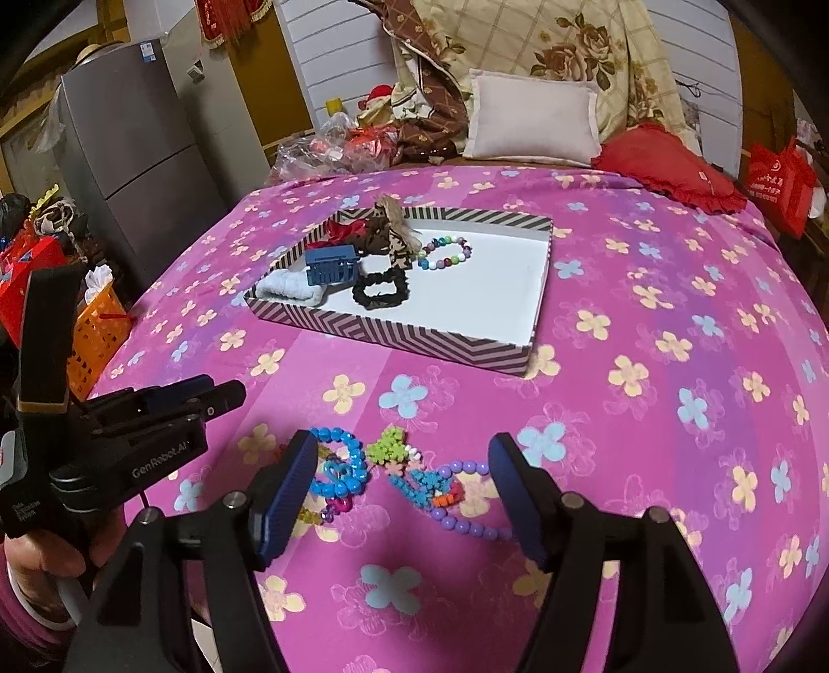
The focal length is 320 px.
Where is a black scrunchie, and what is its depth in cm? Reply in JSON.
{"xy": [392, 274], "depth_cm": 35.6}
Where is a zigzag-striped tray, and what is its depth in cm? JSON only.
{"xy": [487, 353], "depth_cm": 23.7}
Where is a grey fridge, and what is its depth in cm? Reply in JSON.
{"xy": [171, 192], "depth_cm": 100.1}
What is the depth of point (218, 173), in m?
1.42
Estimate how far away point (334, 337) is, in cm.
32.2
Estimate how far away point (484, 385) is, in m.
0.24
